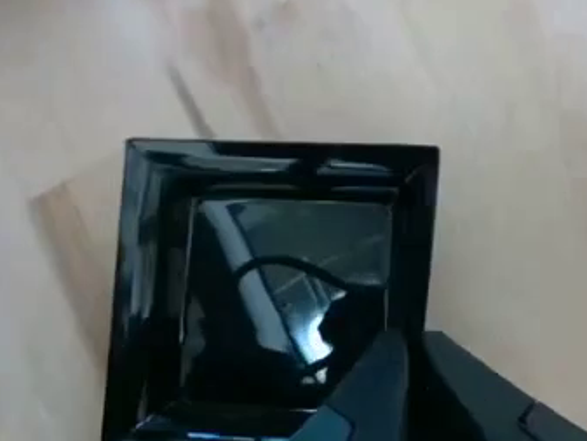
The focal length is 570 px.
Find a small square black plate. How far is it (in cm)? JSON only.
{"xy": [220, 379], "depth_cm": 12.2}
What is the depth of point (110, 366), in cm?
11.4
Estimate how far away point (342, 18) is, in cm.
12.7
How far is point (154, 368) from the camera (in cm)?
11.9
